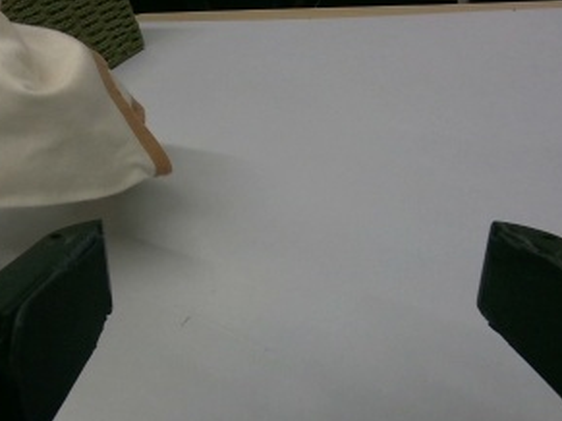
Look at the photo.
proximity winner the spot at pixel (230, 271) vs the spot at pixel (477, 60) = the spot at pixel (230, 271)
proximity winner the spot at pixel (501, 31) vs the spot at pixel (317, 16) = the spot at pixel (501, 31)
proximity winner the spot at pixel (230, 64) vs the spot at pixel (391, 64) = the spot at pixel (391, 64)
